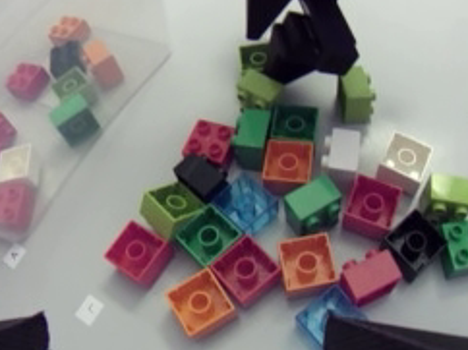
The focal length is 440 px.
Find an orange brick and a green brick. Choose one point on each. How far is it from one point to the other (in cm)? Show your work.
Orange brick: at (200, 304), depth ≈ 26.5 cm
Green brick: at (312, 204), depth ≈ 25.8 cm
Offset in the image plane ≈ 9.2 cm
Depth offset = 26.5 - 25.8 = 0.7 cm
Straight-line distance = sqrt(offset in the image plane^2 + depth offset^2) = sqrt(9.2^2 + 0.7^2) = 9.2 cm
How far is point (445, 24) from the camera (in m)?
0.336
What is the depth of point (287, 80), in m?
0.307
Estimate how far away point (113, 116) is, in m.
0.362
